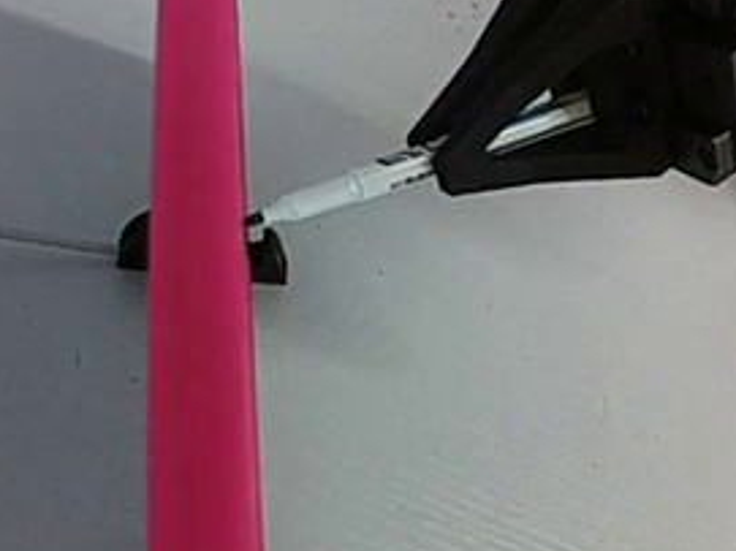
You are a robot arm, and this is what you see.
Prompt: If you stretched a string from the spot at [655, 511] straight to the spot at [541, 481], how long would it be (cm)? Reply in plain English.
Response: In the real scene, the spot at [655, 511] and the spot at [541, 481] are separated by 6.3 centimetres, point to point.

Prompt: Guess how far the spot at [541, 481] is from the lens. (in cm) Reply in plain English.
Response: The z-distance from the camera to the spot at [541, 481] is 40.4 centimetres.

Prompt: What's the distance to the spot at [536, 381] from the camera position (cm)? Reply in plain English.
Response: The range from the camera to the spot at [536, 381] is 43.4 centimetres.

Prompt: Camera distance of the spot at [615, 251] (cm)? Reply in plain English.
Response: From the viewpoint of this photo, the spot at [615, 251] is 50.1 centimetres away.

